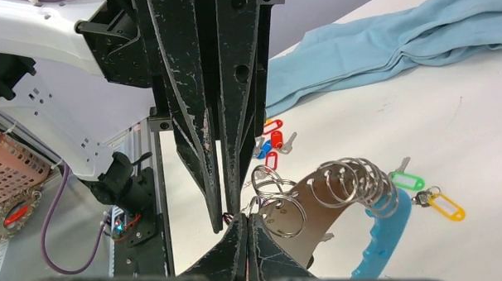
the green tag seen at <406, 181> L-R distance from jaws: 23 cm right
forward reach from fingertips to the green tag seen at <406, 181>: 22 cm
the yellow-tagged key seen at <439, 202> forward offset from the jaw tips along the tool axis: 17 cm
